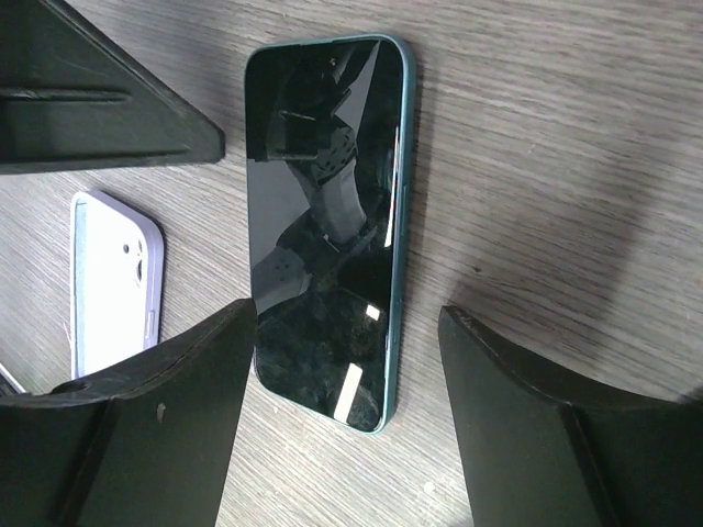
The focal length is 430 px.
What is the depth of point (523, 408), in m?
0.077
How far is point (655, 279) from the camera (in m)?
0.117
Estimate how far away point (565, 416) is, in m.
0.062
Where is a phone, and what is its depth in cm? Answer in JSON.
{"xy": [327, 103], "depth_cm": 14.8}
